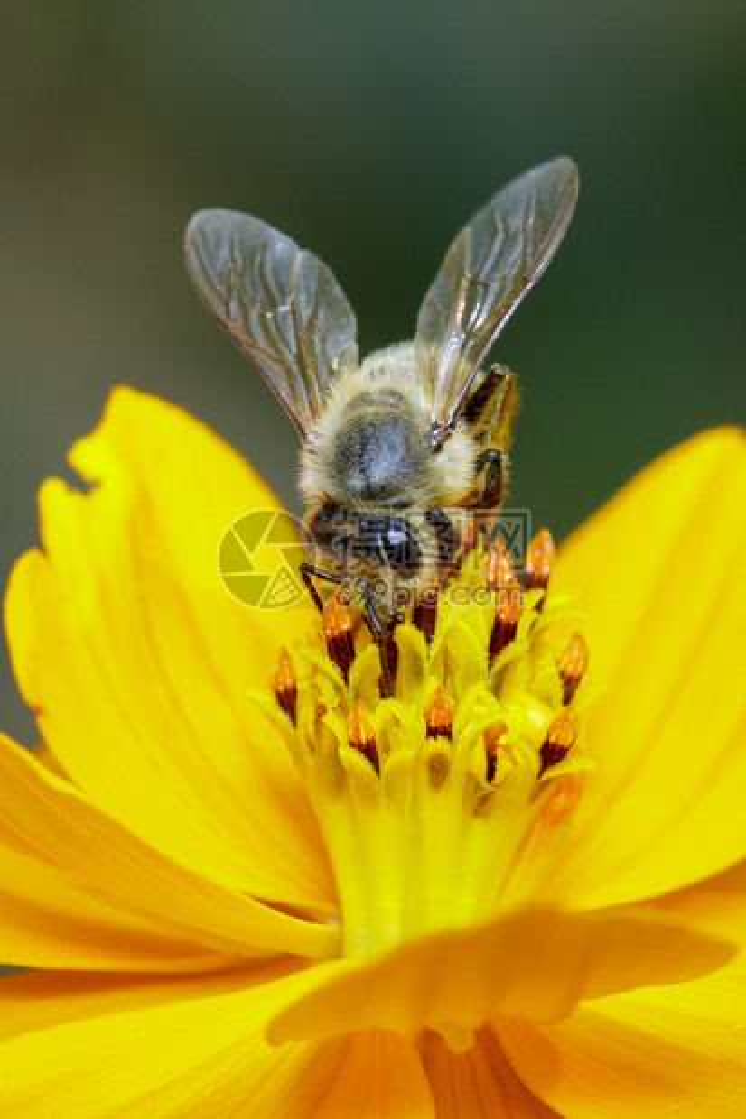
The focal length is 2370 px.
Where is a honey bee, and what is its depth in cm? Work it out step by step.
Position in the image: (400, 396)
Edges: (385, 684), (501, 190)
Apparent size = sqrt((501 - 385)^2 + (684 - 190)^2) = 507 px
Physical size ≈ 1.3 cm
Depth = focal length * physical size / apparent size = 2370 * 1.3 / 507 = 6.1 cm
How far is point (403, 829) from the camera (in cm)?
5.6
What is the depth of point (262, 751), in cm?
6.3
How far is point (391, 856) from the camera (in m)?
0.06
